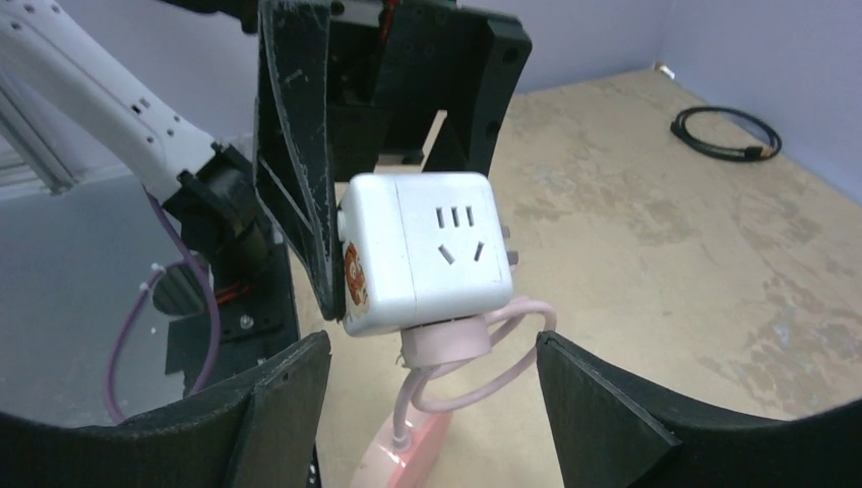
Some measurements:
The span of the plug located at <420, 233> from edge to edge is 61 millimetres.
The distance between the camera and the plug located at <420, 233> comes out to 160 millimetres.
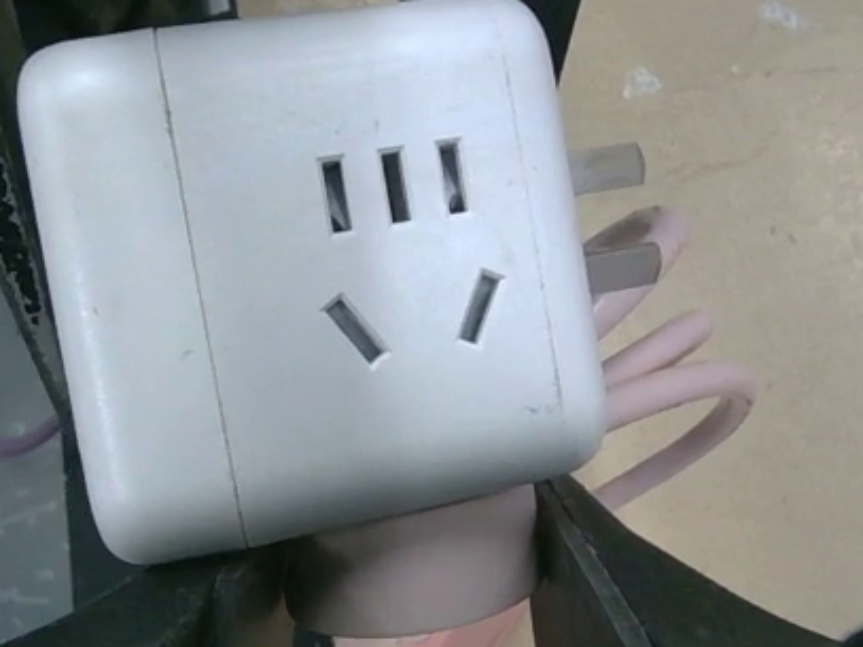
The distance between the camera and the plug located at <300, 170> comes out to 95 millimetres.
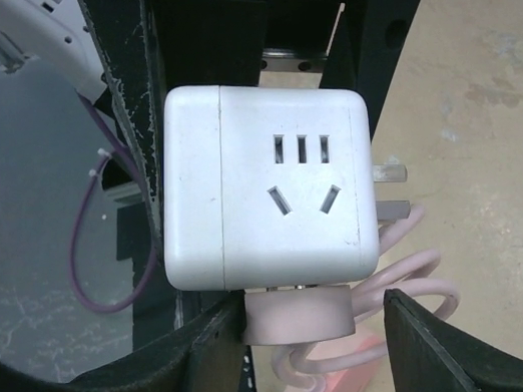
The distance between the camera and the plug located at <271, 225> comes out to 114 millimetres.
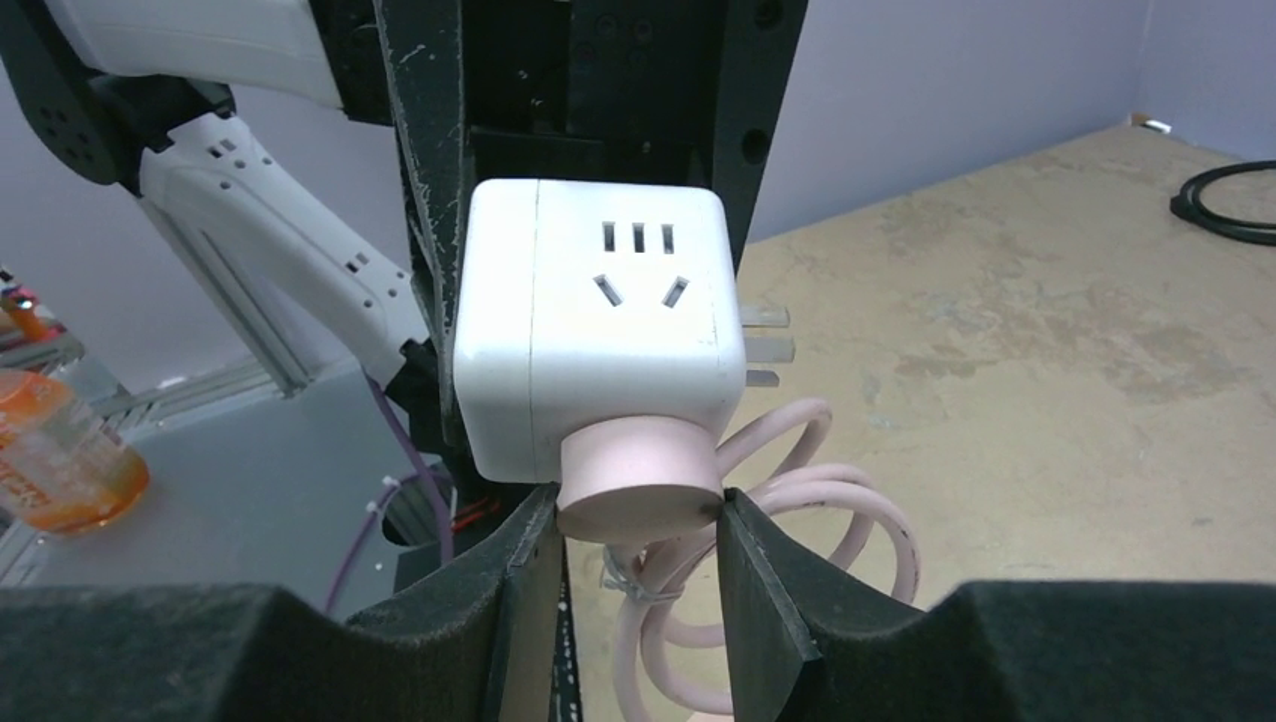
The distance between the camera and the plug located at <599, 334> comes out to 125 millimetres.
